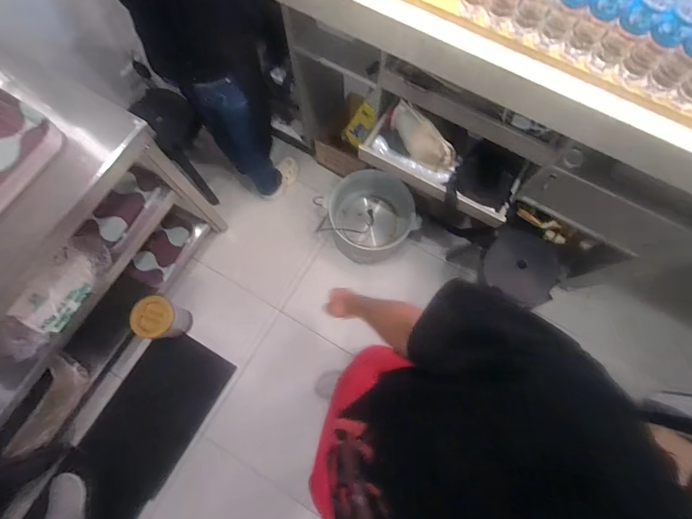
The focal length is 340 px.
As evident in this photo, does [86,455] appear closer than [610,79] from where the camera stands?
No

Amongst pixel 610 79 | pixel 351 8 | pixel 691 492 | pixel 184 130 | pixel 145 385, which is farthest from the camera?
pixel 145 385

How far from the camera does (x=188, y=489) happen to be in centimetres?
146.9

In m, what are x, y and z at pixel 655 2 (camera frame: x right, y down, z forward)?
(0.559, -0.463, 0.614)

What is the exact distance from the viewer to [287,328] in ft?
5.250

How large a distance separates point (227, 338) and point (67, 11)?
1356 millimetres

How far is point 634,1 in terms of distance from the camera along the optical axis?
0.632 meters

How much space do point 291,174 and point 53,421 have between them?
1392 millimetres

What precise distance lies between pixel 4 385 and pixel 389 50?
1.576 meters

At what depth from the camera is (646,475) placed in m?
1.097

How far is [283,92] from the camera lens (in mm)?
1381

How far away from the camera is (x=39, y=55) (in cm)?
117.0

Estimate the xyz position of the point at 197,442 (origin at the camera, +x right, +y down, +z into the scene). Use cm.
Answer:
(-64.9, 79.8, 148.7)

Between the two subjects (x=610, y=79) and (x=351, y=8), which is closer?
(x=610, y=79)

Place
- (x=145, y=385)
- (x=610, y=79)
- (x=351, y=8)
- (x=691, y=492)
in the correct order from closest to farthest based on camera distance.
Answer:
(x=610, y=79) → (x=351, y=8) → (x=691, y=492) → (x=145, y=385)

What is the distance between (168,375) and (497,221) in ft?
5.481

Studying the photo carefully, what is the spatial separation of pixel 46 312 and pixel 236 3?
1173mm

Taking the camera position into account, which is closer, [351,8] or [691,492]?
[351,8]

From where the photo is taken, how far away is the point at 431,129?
1.087m

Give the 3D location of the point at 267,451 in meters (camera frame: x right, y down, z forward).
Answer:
(-0.346, 0.848, 1.505)

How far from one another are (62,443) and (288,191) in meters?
1.432

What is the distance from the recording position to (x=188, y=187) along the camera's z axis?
51.17 inches

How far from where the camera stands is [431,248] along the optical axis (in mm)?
1668
